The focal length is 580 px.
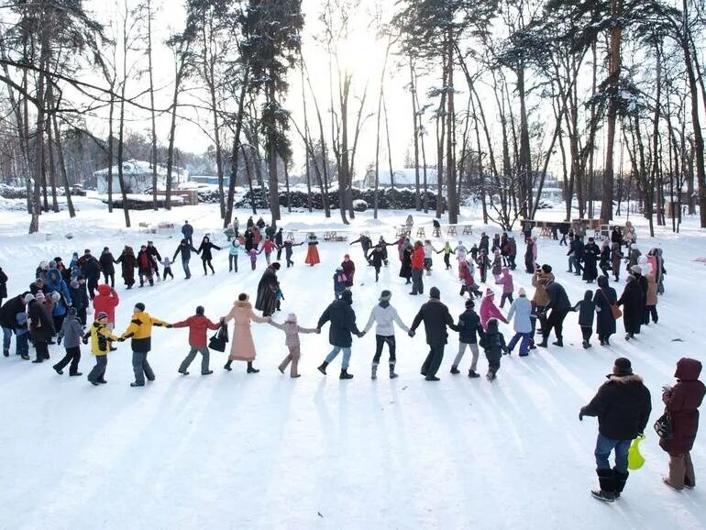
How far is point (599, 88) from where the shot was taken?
1000 inches

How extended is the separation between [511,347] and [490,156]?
79.4ft

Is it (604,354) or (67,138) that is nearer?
(67,138)

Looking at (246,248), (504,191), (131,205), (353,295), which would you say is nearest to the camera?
(353,295)

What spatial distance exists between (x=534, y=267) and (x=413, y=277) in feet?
17.7

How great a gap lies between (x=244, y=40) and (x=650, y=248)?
19.3 m

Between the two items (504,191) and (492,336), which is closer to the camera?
(492,336)

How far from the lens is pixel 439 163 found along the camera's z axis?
131ft

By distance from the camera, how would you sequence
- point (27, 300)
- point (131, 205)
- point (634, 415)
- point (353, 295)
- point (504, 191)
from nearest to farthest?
point (634, 415)
point (27, 300)
point (353, 295)
point (504, 191)
point (131, 205)

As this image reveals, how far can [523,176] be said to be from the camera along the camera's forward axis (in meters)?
31.8

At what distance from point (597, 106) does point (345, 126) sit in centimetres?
1643

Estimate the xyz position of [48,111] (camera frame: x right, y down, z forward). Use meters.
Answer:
(-2.58, -1.30, 4.89)

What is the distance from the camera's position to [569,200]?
119 feet

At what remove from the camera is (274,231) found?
23172 millimetres

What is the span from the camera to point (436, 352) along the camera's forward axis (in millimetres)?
9016

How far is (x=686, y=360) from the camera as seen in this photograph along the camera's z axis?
17.7 feet

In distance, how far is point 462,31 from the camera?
93.0 feet

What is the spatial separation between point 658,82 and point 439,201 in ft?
61.1

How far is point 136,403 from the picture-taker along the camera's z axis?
322 inches

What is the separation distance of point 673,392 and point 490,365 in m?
3.61

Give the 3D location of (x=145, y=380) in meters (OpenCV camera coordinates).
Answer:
(-3.25, 1.80, 9.04)

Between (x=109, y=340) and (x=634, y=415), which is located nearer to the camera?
(x=634, y=415)

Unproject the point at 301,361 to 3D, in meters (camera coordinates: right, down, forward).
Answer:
(-0.92, 1.71, 10.20)
